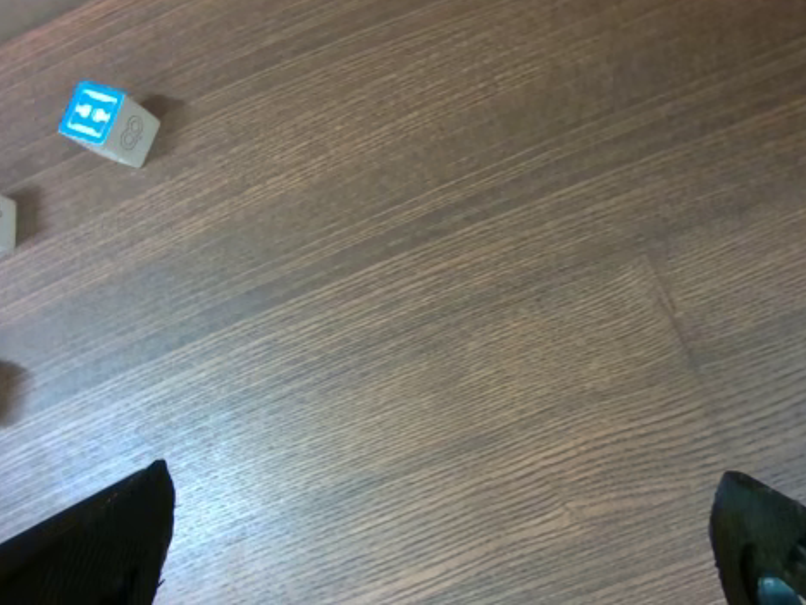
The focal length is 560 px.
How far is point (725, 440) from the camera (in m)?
0.240
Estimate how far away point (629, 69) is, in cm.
28.2
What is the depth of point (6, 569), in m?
0.061
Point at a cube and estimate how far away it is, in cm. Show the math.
Location: (109, 123)
Edge pixels: (98, 151), (124, 93)
Apparent size = √((124 - 98)² + (151 - 93)²) = 64 px
Physical size ≈ 3.3 cm
Depth = focal length · physical size / apparent size = 560 · 3.3 / 64 = 28.9 cm
